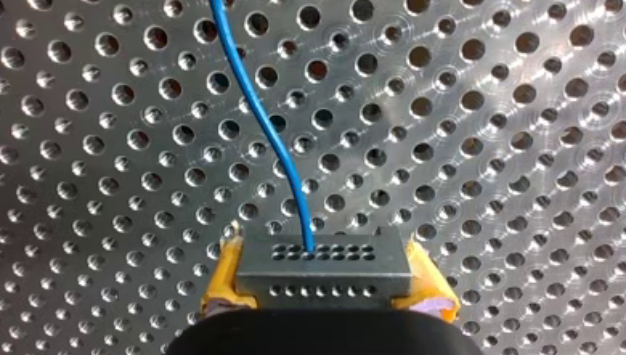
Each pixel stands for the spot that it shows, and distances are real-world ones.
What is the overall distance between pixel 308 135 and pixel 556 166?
0.11 metres

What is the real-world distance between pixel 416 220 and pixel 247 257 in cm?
12.0

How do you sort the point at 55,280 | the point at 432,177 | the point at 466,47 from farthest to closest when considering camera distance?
the point at 55,280, the point at 432,177, the point at 466,47

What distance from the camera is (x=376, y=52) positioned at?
7.42 inches

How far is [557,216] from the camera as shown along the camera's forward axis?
0.724 feet

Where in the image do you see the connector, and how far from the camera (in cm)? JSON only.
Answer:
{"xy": [325, 264], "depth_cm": 11.5}

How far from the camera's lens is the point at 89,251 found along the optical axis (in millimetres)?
236

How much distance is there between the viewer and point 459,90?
0.19 m

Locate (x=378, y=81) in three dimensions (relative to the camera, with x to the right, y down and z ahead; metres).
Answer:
(0.026, -0.038, 0.193)

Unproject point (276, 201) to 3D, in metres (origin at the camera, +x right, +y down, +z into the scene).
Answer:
(-0.016, 0.011, 0.219)

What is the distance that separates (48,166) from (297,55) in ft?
0.40

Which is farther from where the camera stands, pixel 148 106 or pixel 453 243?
pixel 453 243

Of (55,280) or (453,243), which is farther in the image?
(55,280)

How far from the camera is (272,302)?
116mm

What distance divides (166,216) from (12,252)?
0.08 metres

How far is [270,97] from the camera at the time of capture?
198 millimetres

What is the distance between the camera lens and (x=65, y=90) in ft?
0.66

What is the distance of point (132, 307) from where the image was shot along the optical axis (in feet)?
0.83
